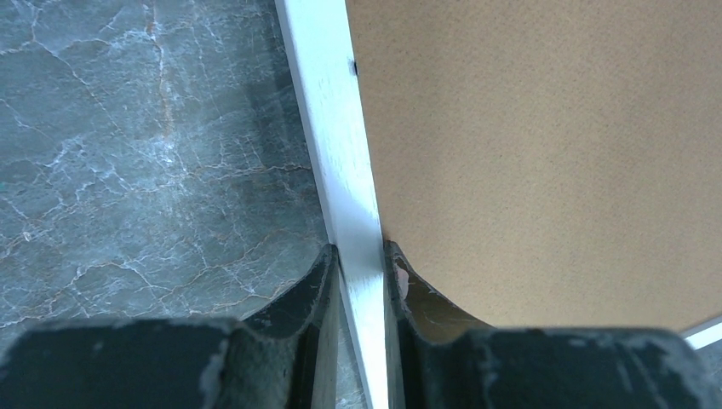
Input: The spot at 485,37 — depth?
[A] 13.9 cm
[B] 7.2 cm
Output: A
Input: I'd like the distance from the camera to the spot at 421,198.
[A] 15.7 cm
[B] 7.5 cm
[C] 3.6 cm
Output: A
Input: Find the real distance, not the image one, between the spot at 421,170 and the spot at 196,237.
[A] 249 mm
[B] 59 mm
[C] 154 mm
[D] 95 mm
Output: D
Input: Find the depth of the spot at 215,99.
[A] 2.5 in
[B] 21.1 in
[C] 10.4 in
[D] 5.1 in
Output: D
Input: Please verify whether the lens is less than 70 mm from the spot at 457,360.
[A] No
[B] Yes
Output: B
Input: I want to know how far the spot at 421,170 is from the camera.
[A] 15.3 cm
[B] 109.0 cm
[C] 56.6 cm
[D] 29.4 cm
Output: A
